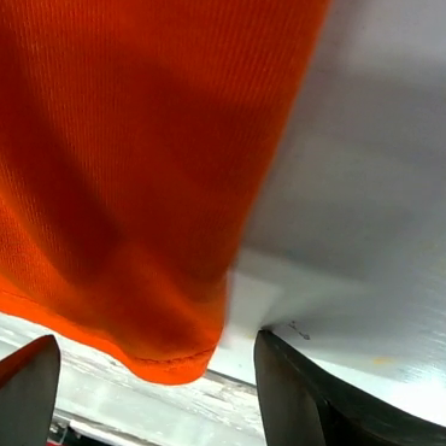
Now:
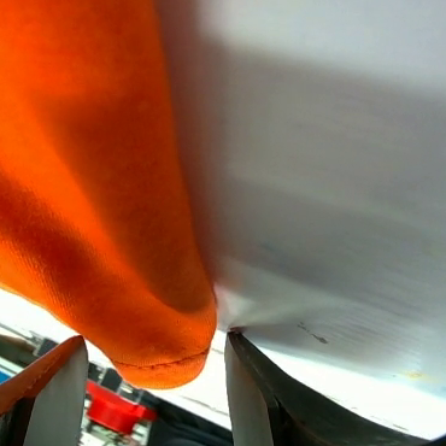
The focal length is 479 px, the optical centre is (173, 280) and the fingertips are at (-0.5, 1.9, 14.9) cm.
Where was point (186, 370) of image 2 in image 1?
[195, 367]
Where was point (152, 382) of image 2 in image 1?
[165, 377]
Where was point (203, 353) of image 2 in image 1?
[211, 350]
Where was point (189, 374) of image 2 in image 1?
[197, 371]
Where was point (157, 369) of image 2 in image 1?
[172, 364]
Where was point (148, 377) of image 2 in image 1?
[163, 372]
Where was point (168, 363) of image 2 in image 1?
[182, 358]
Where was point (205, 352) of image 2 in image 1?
[213, 349]
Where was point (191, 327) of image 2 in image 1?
[206, 321]
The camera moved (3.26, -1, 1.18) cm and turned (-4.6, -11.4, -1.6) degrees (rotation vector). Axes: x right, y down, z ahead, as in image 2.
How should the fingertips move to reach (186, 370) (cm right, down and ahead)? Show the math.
Match in image 1: (195, 367)
Lens distortion: small
Without the rotation = (195, 367) rotated by (4.6, 11.4, 1.6) degrees = (290, 332)
Disparity in x = 290 - 186 = 104 px
Pixels from centre = 290 - 173 = 117 px
Depth = (focal length * move right - pixels from centre * move ahead) / disparity = (479 * 3.26 - 117 * 1.18) / 104 = (1561.54 - 138.06) / 104 = 1423.48 / 104 = 13.7 cm
Right of the camera = (x - centre x) * depth / focal length = (186 - 173) * 13.7 / 479 = 0.4 cm
Down from the camera = (y - centre y) * depth / focal length = (370 - 280) * 13.7 / 479 = 2.6 cm
From the fingertips = (right, down, depth) - fingertips = (0.4, 2.6, 13.7) - (-0.5, 1.9, 14.9) = (0.9, 0.7, -1.2) cm
Between the fingers? yes
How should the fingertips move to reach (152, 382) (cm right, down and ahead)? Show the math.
Match in image 1: (165, 377)
Lens distortion: small
Without the rotation = (165, 377) rotated by (4.6, 11.4, 1.6) degrees = (259, 340)
Disparity in x = 259 - 152 = 107 px
Pixels from centre = 259 - 173 = 86 px
Depth = (focal length * move right - pixels from centre * move ahead) / disparity = (479 * 3.26 - 86 * 1.18) / 107 = (1561.54 - 101.48) / 107 = 1460.06 / 107 = 13.6 cm
Right of the camera = (x - centre x) * depth / focal length = (152 - 173) * 13.6 / 479 = -0.6 cm
Down from the camera = (y - centre y) * depth / focal length = (382 - 280) * 13.6 / 479 = 2.9 cm
From the fingertips = (right, down, depth) - fingertips = (-0.6, 2.9, 13.6) - (-0.5, 1.9, 14.9) = (-0.1, 1.0, -1.3) cm
Between the fingers? yes
